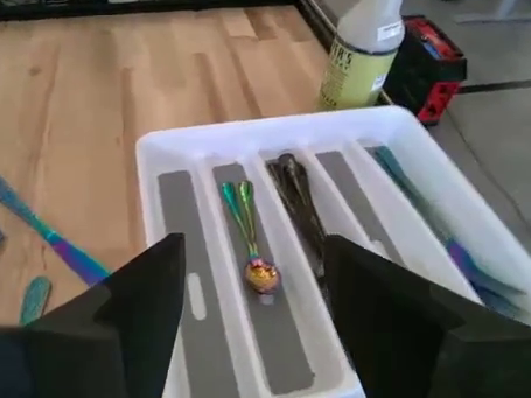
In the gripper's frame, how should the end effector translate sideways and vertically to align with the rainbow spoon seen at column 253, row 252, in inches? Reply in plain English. To line the gripper up with the rainbow spoon seen at column 253, row 252 in its own frame, it should move 0.7 in right and 4.9 in down.
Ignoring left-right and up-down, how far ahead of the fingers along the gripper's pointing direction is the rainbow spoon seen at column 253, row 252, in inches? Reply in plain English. Measured along the approach axis, the fingertips are short of the rainbow spoon seen at column 253, row 252 by 8.3 in.
